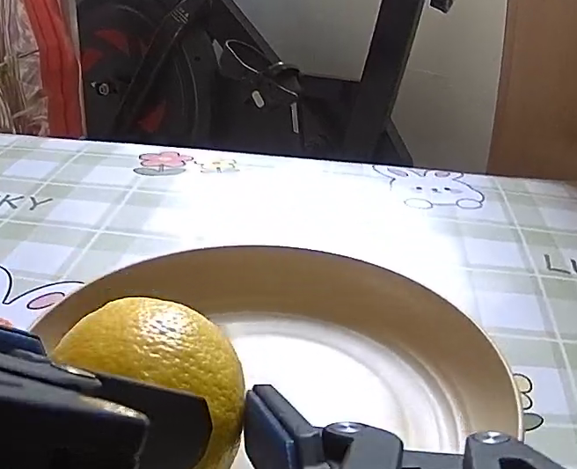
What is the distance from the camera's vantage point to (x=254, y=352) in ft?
0.907

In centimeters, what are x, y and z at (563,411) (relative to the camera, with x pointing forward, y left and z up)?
(25.8, -12.1, -7.3)

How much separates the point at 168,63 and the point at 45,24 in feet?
0.800

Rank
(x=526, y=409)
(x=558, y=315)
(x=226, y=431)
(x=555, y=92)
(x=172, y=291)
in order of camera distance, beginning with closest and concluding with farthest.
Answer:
(x=226, y=431)
(x=526, y=409)
(x=172, y=291)
(x=558, y=315)
(x=555, y=92)

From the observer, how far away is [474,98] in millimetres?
1277

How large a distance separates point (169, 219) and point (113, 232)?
37 millimetres

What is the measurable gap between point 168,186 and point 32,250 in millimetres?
116

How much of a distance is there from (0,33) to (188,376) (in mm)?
1046

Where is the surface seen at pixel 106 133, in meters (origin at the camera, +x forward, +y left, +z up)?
(1.334, 0.377, 0.214)

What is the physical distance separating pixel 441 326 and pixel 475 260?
0.107m

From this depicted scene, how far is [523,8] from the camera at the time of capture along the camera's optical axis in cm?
55.2

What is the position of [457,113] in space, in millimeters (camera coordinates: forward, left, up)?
(1299, -352, 241)

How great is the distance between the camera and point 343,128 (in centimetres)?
108.1

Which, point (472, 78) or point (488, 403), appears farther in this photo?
point (472, 78)

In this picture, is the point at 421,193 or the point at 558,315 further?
the point at 421,193

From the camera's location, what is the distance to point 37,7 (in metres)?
1.087

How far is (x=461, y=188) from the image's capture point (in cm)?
45.8

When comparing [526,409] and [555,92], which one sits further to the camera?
[555,92]

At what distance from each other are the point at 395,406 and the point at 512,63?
433mm

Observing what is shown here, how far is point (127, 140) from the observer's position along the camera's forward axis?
1.333 m

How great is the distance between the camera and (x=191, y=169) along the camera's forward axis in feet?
1.534

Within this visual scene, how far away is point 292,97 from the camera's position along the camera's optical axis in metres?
0.894

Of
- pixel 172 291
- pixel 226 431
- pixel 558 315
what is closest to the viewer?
pixel 226 431
